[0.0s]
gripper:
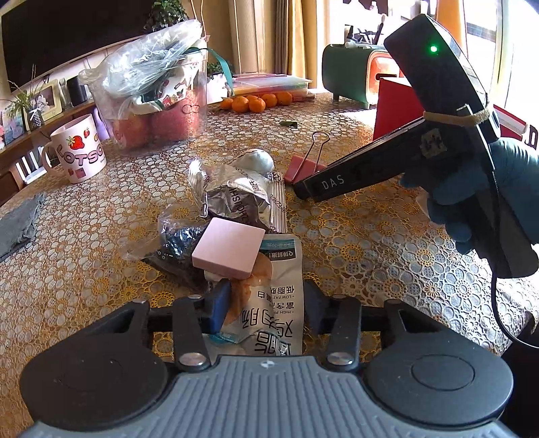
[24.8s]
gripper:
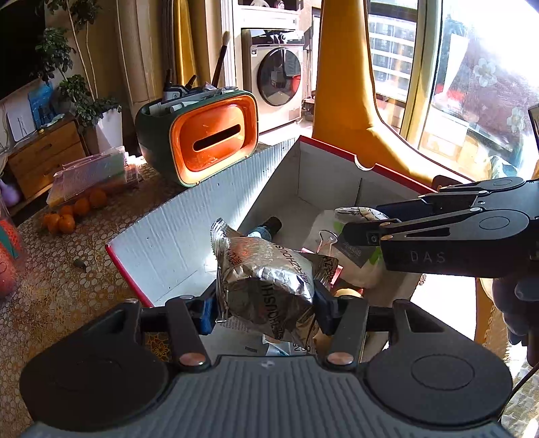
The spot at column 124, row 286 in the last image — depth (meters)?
From where the picture was taken, the spot at column 124, row 286 in the last image is about 0.28 m away.
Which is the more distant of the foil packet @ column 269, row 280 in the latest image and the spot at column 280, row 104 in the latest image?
In terms of distance to the camera, between the foil packet @ column 269, row 280 in the latest image and the spot at column 280, row 104 in the latest image the larger belongs to the spot at column 280, row 104 in the latest image.
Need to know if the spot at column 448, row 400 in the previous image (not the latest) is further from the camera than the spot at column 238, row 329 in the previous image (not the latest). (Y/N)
N
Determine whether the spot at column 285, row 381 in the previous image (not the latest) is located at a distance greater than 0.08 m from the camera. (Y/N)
N
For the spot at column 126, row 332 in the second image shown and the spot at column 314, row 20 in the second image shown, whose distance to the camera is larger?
Of the two, the spot at column 126, row 332 in the second image shown and the spot at column 314, row 20 in the second image shown, the farther is the spot at column 314, row 20 in the second image shown.
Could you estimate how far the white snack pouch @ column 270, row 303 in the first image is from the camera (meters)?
The range from the camera to the white snack pouch @ column 270, row 303 in the first image is 0.14 m.
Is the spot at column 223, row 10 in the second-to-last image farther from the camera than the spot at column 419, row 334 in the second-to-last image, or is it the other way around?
Looking at the spot at column 223, row 10 in the second-to-last image and the spot at column 419, row 334 in the second-to-last image, the one further back is the spot at column 223, row 10 in the second-to-last image.
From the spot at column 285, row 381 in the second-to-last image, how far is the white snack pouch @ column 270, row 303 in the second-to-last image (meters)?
The estimated distance from the white snack pouch @ column 270, row 303 in the second-to-last image to the spot at column 285, row 381 in the second-to-last image is 0.09 m.
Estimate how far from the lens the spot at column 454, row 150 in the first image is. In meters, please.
From where the picture was taken, the spot at column 454, row 150 in the first image is about 0.10 m away.
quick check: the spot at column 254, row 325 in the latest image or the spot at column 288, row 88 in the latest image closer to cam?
In the comparison between the spot at column 254, row 325 in the latest image and the spot at column 288, row 88 in the latest image, the closer to the camera is the spot at column 254, row 325 in the latest image.
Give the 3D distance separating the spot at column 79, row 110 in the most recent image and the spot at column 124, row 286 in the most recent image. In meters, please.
The Euclidean distance from the spot at column 79, row 110 in the most recent image to the spot at column 124, row 286 in the most recent image measures 1.48 m.
